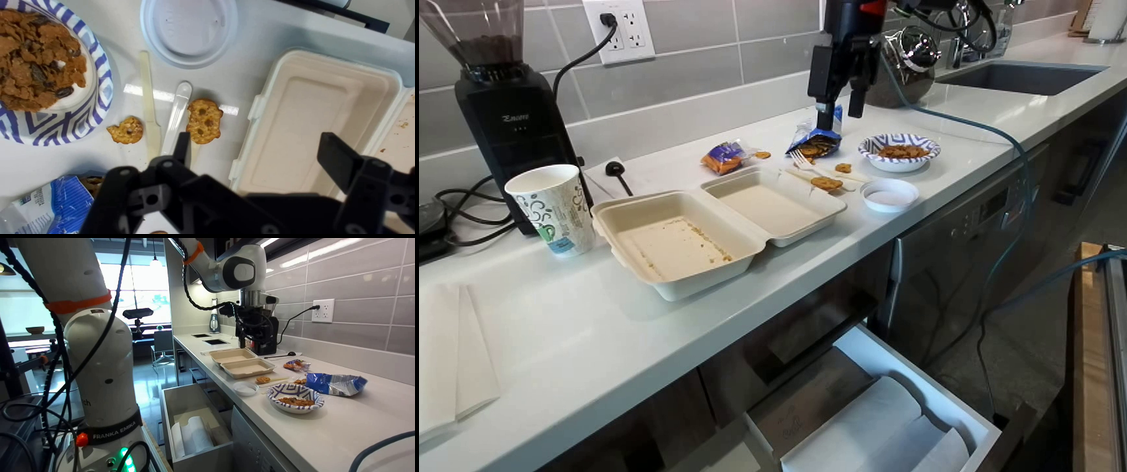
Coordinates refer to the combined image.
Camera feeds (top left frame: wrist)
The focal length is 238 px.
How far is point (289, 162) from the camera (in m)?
0.325
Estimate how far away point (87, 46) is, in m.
0.214
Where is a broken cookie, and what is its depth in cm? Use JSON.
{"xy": [126, 131], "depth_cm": 28.7}
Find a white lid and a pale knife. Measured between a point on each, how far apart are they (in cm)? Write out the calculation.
White lid: at (189, 60), depth ≈ 25.4 cm
Pale knife: at (147, 94), depth ≈ 27.4 cm
Difference in the image plane ≈ 6.1 cm
Depth difference = 27.4 - 25.4 = 2.0 cm
Total distance = sqrt(difference in the image plane^2 + depth difference^2) = sqrt(6.1^2 + 2.0^2) = 6.4 cm
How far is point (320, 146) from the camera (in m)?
0.159
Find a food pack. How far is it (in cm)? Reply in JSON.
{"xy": [292, 130], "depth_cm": 30.5}
